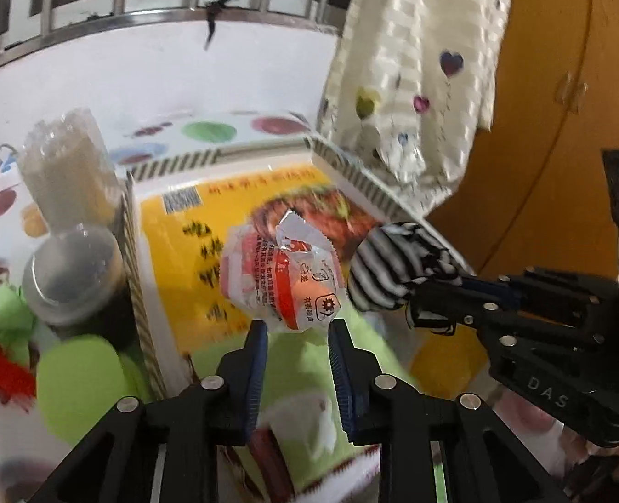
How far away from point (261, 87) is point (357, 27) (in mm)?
263

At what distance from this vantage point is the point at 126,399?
6.1 centimetres

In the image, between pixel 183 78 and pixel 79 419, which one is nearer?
pixel 79 419

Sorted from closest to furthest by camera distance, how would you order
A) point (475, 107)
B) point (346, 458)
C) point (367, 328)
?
point (346, 458)
point (367, 328)
point (475, 107)

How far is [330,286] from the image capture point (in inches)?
4.68

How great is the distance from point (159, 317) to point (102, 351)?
7.7 cm

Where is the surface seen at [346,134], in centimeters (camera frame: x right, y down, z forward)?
(9.2, -28.6, 64.7)

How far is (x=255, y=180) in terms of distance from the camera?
0.30m

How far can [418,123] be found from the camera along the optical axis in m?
0.64

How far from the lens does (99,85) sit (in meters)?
0.32

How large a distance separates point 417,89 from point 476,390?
2.218 ft

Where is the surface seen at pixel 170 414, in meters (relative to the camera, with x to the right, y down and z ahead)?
(-0.038, 0.045, 0.062)

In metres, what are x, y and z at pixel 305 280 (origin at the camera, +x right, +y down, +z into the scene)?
(-0.001, 0.012, 0.115)

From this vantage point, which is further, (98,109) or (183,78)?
(183,78)

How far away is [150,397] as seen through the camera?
10.2 cm

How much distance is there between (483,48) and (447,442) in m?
0.69

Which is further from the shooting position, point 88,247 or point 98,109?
point 98,109

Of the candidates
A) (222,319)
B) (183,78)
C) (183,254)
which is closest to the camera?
(222,319)

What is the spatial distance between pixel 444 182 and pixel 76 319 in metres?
0.74

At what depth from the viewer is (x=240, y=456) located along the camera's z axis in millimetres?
104

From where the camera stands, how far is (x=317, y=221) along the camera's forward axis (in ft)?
0.86

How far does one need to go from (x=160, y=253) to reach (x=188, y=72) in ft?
1.33

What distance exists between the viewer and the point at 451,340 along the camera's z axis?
0.634ft
